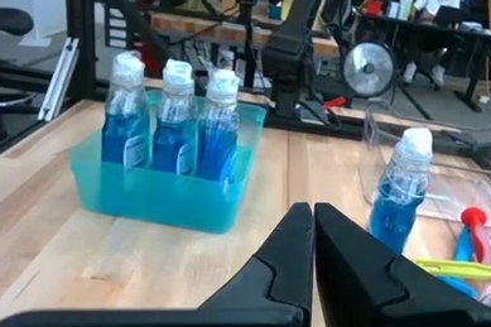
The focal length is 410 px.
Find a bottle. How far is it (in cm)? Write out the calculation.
Location: (403, 181)
Edges: (379, 180), (424, 195)
Apparent size = √((424 − 379)² + (195 − 180)²) = 47 px
Physical size ≈ 3.7 cm
Distance from the camera = focal length × physical size ÷ apparent size = 410 × 3.7 ÷ 47 = 32.3 cm
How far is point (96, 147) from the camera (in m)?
0.464
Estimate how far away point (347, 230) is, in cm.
8.9
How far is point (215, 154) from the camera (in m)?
0.424
